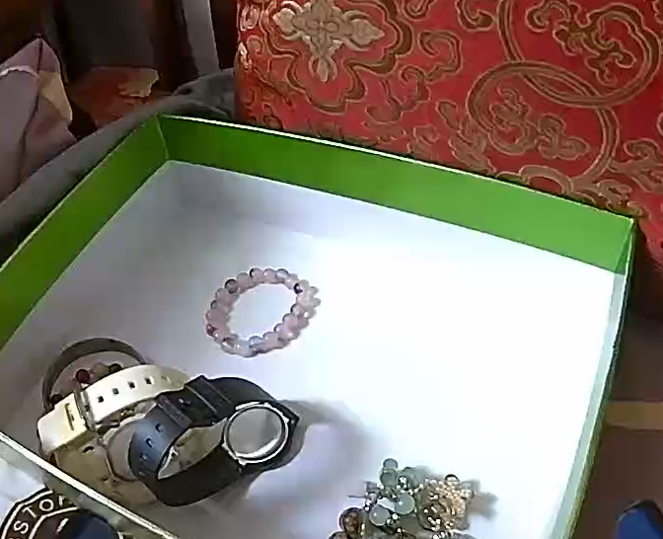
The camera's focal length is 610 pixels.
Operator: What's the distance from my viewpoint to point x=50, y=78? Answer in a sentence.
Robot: Measured from the camera, point x=50, y=78 is 0.306 metres away.
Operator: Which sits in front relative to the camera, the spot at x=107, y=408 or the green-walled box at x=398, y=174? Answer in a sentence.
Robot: In this photo, of the spot at x=107, y=408 and the green-walled box at x=398, y=174, the one closer to the camera is the spot at x=107, y=408.
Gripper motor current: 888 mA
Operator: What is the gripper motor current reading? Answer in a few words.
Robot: 888 mA
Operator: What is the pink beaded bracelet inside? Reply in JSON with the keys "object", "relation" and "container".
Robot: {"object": "pink beaded bracelet", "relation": "in", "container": "green and white box"}
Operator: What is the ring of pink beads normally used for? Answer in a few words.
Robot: Wearing on the wrist as jewellery.
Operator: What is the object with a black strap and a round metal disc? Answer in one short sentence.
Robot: It is a wristwatch.
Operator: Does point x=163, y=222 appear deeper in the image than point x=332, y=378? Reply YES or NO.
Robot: YES
